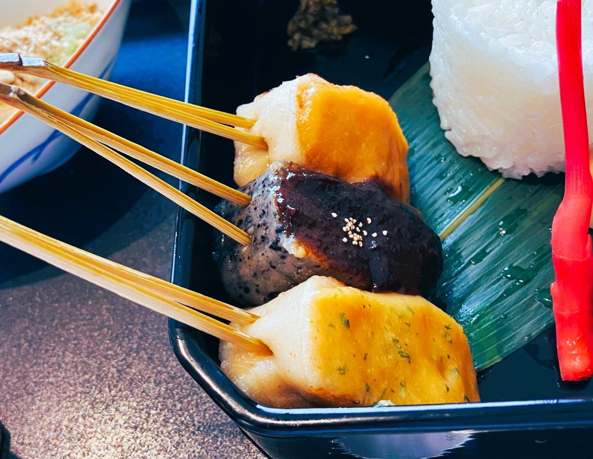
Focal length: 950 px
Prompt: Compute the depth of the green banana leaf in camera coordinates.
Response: roughly 198 millimeters

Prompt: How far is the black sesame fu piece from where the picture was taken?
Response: roughly 168 millimeters

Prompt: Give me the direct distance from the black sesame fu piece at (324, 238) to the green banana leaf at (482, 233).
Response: roughly 45 millimeters

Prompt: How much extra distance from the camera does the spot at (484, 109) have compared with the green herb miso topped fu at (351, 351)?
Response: roughly 53 millimeters

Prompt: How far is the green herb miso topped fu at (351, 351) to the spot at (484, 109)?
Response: roughly 77 millimeters

